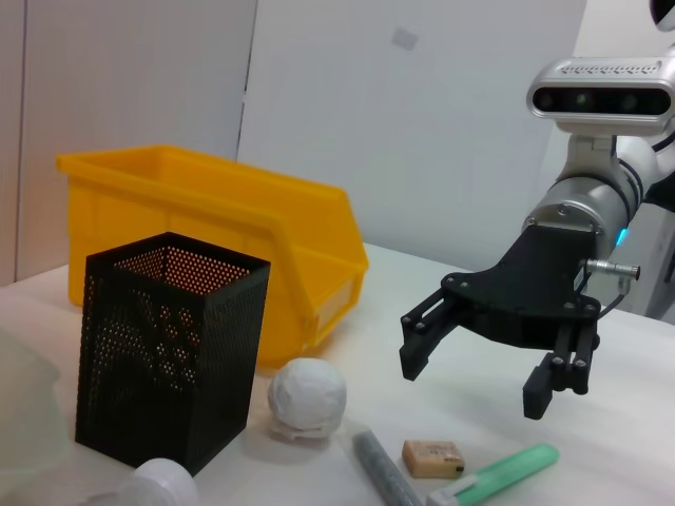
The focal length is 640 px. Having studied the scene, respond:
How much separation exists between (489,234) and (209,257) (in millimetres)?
552

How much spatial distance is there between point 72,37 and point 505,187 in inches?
21.32

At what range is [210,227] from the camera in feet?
1.487

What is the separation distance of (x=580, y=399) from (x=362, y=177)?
0.441 meters

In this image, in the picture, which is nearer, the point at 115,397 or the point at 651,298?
the point at 115,397

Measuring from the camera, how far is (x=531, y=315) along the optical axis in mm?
343

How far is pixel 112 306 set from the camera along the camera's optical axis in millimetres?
328

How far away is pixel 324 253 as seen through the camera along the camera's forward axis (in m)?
0.568

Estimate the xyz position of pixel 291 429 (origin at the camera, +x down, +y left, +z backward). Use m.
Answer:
(0.107, 0.024, -0.395)

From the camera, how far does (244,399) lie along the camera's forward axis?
0.389 metres

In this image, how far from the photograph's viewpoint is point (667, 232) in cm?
203.9

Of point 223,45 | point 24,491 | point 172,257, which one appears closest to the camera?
point 24,491

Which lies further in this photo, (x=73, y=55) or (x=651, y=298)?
(x=651, y=298)

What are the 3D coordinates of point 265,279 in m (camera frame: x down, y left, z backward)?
(0.014, 0.037, -0.367)

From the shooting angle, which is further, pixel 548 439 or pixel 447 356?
pixel 447 356

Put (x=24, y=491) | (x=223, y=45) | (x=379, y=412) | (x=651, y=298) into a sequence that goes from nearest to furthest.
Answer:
1. (x=24, y=491)
2. (x=379, y=412)
3. (x=223, y=45)
4. (x=651, y=298)

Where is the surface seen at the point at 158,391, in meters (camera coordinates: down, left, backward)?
(0.070, 0.088, -0.331)

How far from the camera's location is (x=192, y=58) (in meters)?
0.726

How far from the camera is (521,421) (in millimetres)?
478

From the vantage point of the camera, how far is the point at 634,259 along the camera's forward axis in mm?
2422

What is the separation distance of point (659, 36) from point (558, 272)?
2264 millimetres

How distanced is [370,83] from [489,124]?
0.162 metres

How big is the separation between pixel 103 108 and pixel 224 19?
0.243m
